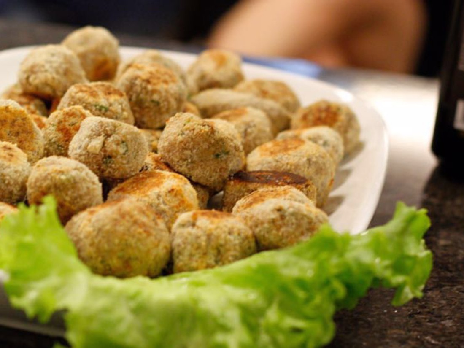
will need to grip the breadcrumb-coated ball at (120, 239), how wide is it 4.0 centimeters
